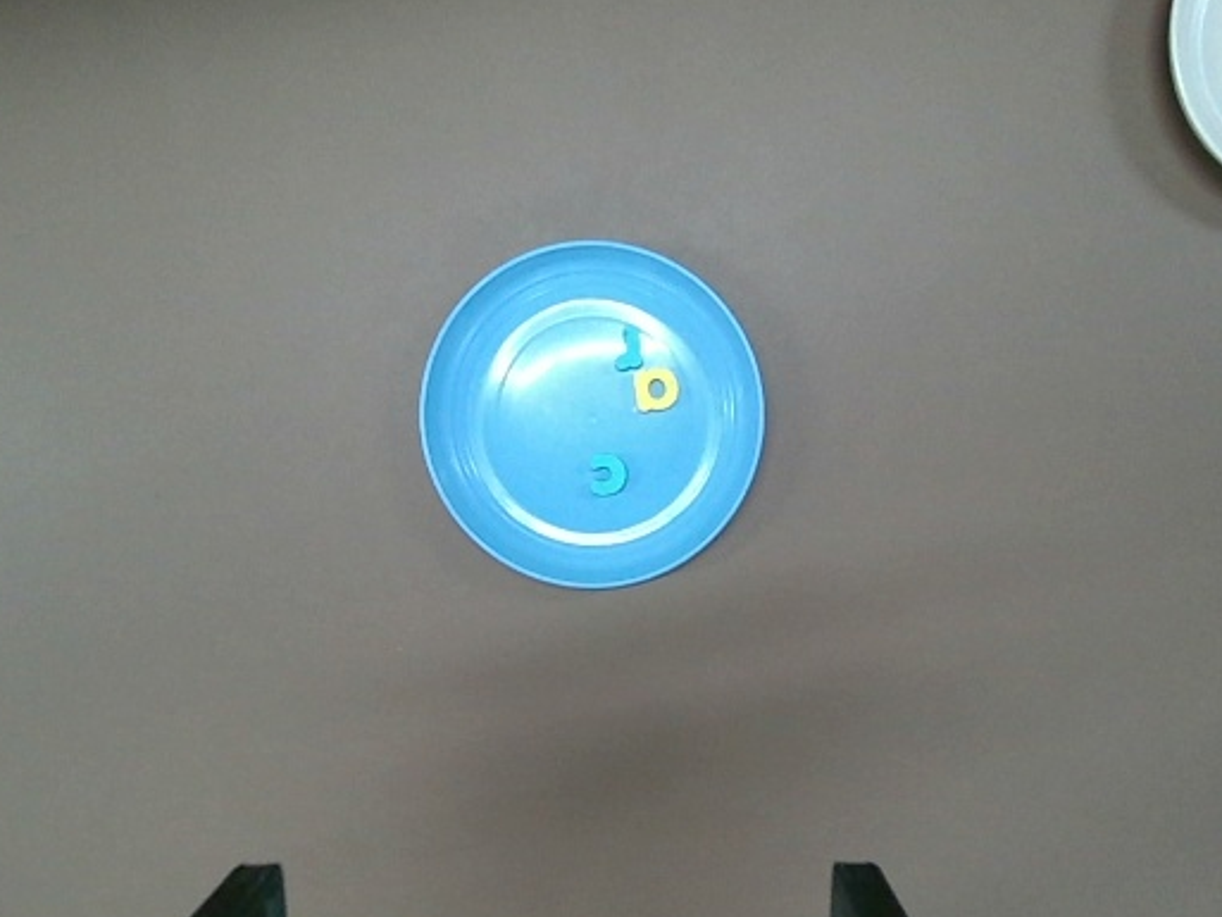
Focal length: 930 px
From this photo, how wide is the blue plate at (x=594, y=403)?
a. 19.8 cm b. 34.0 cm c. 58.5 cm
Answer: a. 19.8 cm
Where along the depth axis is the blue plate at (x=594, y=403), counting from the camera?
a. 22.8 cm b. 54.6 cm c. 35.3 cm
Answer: b. 54.6 cm
